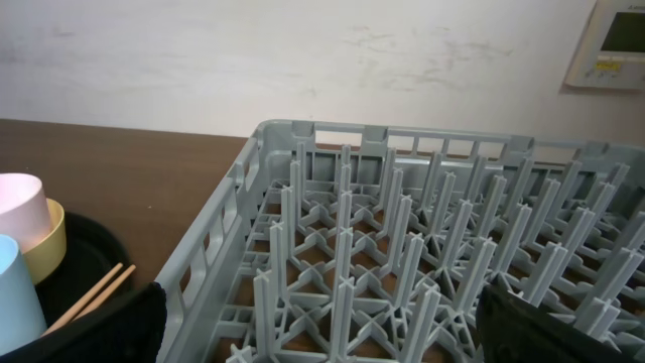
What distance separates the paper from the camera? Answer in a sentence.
I can't see the paper here.
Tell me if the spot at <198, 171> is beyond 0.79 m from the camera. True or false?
False
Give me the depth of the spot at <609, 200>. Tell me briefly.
Maybe 0.394 m.
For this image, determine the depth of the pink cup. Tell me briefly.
Estimated at 0.281 m.
